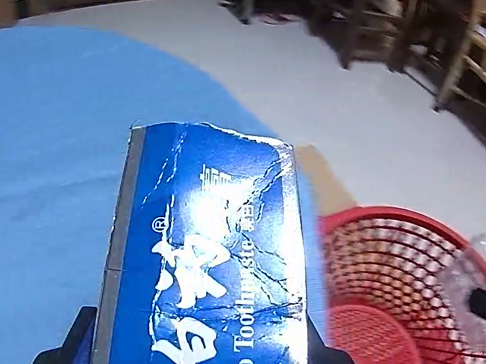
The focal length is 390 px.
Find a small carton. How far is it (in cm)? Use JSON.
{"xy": [202, 311], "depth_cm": 9.3}
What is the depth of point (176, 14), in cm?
214.2
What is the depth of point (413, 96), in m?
1.593
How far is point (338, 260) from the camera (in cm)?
37.1
